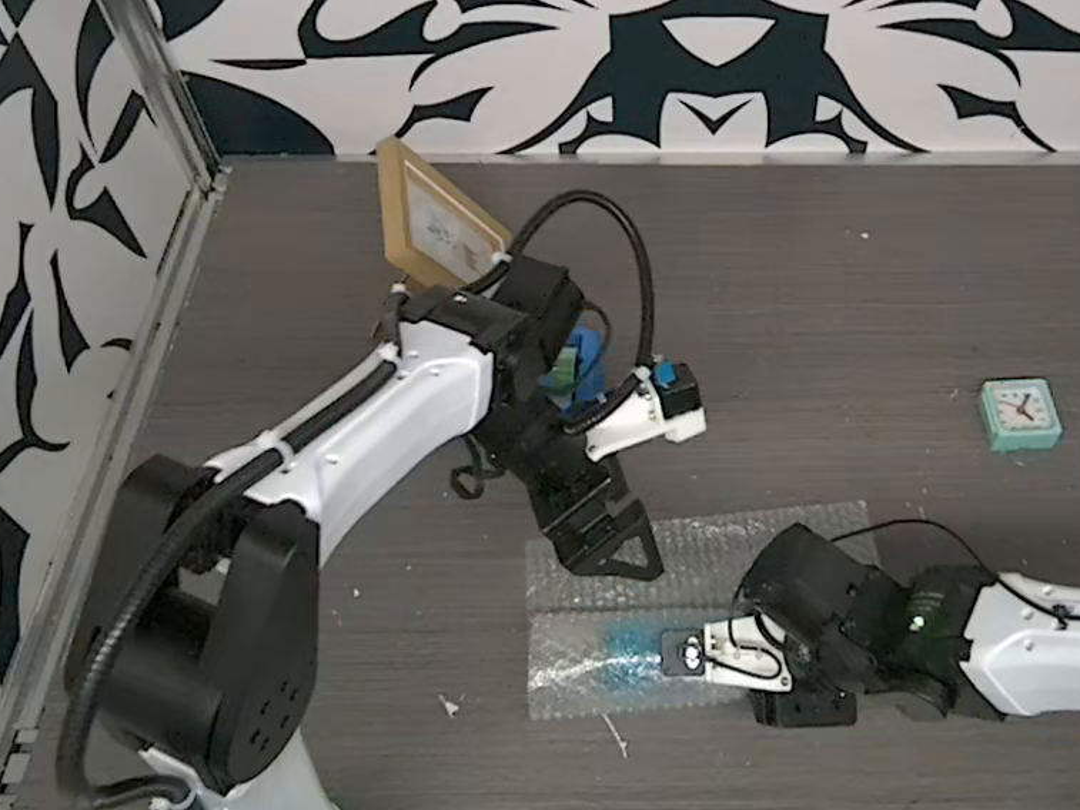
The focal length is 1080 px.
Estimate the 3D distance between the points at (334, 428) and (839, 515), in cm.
54.0
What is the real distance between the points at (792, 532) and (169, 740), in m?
0.370
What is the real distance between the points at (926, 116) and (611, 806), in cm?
79.0
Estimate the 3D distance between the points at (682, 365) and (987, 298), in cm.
46.6
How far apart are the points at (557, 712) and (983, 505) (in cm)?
41.5
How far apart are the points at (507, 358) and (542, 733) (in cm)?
36.4
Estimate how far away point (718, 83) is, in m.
1.179
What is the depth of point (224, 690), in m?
0.461
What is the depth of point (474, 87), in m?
1.185
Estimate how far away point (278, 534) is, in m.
0.465
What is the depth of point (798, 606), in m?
0.676
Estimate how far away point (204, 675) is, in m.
0.461
